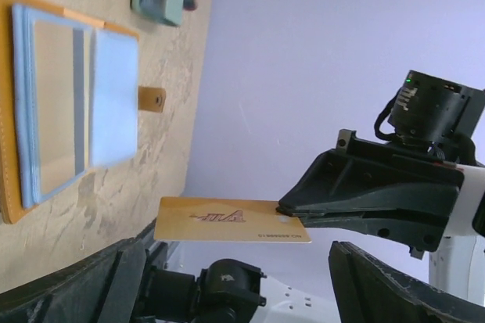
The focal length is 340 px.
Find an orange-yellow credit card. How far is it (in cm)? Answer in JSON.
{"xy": [193, 219], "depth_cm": 19.5}
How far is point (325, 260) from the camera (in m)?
0.736
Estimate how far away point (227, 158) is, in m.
0.701
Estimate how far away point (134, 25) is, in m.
0.284
